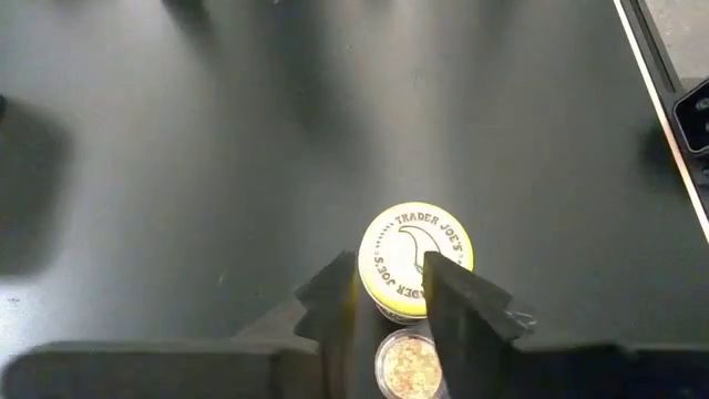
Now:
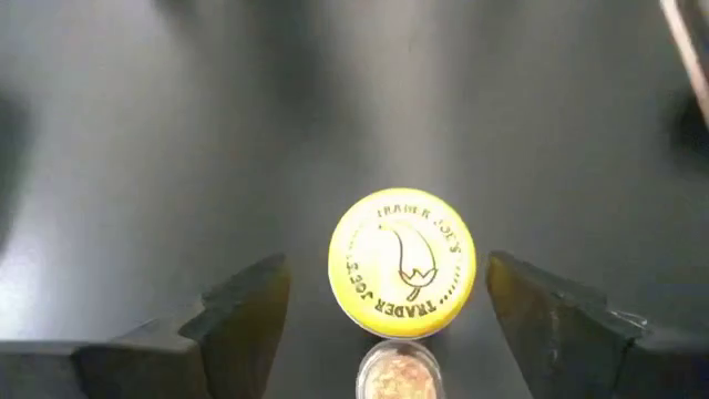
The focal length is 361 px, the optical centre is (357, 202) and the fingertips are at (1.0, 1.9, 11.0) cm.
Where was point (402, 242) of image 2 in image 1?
[416, 242]
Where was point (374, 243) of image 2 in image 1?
[396, 242]
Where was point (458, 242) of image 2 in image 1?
[459, 242]
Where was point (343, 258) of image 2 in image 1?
[372, 254]
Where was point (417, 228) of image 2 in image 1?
[428, 231]
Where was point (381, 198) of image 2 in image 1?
[400, 208]
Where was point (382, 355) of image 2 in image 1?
[398, 338]
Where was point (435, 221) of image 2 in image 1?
[442, 225]
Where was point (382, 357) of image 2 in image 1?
[398, 340]
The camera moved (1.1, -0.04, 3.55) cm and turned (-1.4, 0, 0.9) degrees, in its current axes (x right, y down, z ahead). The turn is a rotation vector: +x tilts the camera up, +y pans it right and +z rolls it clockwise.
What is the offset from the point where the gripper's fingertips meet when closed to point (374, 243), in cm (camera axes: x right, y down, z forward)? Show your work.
Match in image 1: (396, 242)
Lens distortion: small
Corrected for the turn = (396, 242) rotated by (1.4, 0, -0.9) degrees = (396, 232)
Parallax in x = 396 − 374 = 22 px
Pixels from centre = 396 − 357 = 39 px
Depth = (focal length × move right − pixels from centre × move ahead) ÷ parallax = (361 × 1.1 − 39 × 3.55) ÷ 22 = (397.1 − 138.45) ÷ 22 = 258.65 ÷ 22 = 11.8 cm
Right of the camera = (x − centre x) × depth ÷ focal length = (374 − 357) × 11.8 ÷ 361 = 0.6 cm
Down from the camera = (y − centre y) × depth ÷ focal length = (243 − 202) × 11.8 ÷ 361 = 1.3 cm
From the fingertips = (right, down, depth) − fingertips = (0.6, 1.3, 11.8) − (1.0, 1.9, 11.0) = (-0.4, -0.6, 0.8) cm
Between the fingers? maybe
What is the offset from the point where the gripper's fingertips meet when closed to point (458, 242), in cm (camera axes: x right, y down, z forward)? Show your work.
Match in image 1: (459, 242)
Lens distortion: small, but the point shifts too little to triangulate reliably
Depth by eye ≈ 11.6 cm
Right of the camera = (x − centre x) × depth ÷ focal length = (458 − 357) × 11.6 ÷ 361 = 3.2 cm
Down from the camera = (y − centre y) × depth ÷ focal length = (242 − 202) × 11.6 ÷ 361 = 1.3 cm
From the fingertips = (right, down, depth) − fingertips = (3.2, 1.3, 11.6) − (1.0, 1.9, 11.0) = (2.2, -0.6, 0.6) cm
Between the fingers? maybe
